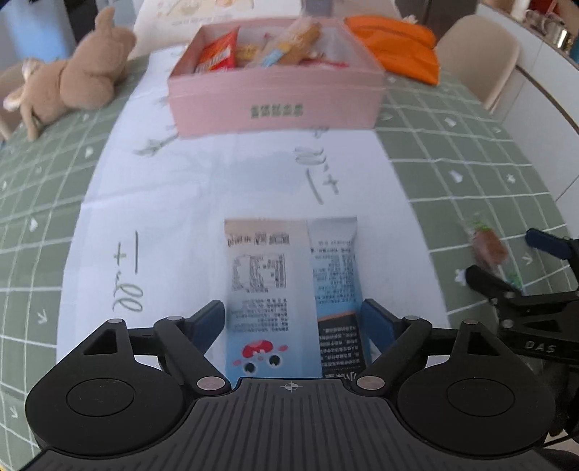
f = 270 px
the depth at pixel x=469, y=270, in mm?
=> The depth is 173 mm.
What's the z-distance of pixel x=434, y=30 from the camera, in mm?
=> Somewhere near 1146 mm.
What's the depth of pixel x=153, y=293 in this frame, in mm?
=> 169 mm.
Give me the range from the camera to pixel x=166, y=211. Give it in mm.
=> Close to 202 mm.
